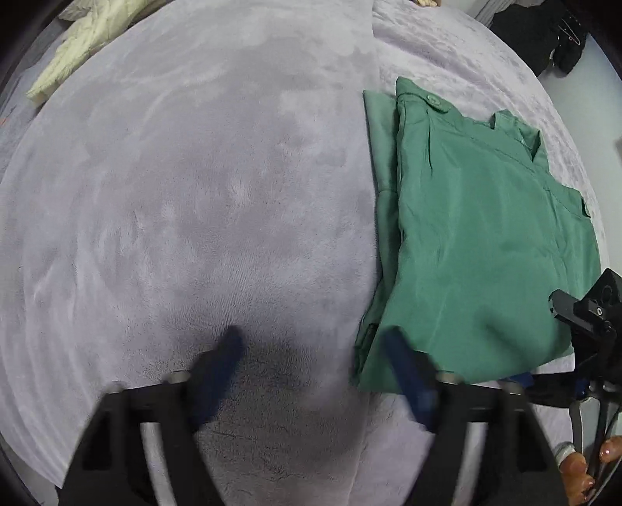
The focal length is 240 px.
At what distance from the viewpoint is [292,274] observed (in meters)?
0.14

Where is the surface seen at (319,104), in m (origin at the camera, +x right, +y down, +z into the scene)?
(0.006, -0.124, 0.156)

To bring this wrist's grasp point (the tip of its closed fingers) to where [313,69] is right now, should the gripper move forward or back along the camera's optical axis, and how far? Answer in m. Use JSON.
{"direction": "forward", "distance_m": 0.034}

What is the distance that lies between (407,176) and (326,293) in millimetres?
82

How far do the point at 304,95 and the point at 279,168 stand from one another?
0.07 metres

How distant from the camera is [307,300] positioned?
13.4 centimetres

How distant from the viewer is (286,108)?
0.501 feet

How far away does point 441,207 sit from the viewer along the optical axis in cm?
13.1

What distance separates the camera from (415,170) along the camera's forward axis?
0.410ft

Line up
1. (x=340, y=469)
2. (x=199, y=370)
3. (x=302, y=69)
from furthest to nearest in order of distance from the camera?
(x=302, y=69) > (x=340, y=469) > (x=199, y=370)

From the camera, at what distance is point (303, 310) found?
13.2 cm

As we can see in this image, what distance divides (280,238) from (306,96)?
0.12 metres

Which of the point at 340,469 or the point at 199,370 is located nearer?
the point at 199,370

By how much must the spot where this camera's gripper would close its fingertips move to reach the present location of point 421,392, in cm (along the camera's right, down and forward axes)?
(3.7, 0.8, -6.4)

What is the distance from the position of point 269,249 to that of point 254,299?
0.099ft

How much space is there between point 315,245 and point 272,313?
0.05 m

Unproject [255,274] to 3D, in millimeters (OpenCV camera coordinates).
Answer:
(-31, 6, 133)

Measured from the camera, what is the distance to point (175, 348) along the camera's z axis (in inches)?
4.72

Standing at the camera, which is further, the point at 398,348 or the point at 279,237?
the point at 279,237

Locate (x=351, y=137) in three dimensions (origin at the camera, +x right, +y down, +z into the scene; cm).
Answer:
(2.9, -9.2, 15.5)

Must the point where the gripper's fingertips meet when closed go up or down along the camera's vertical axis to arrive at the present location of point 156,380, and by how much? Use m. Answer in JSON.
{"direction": "down", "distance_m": 0.038}

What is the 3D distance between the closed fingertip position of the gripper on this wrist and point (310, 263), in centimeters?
3.6

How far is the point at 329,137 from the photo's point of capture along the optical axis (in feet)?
0.50

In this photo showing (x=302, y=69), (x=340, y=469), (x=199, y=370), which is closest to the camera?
(x=199, y=370)

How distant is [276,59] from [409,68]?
7.31 inches

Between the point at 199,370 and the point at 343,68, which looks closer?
the point at 199,370

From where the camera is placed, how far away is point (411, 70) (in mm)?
219
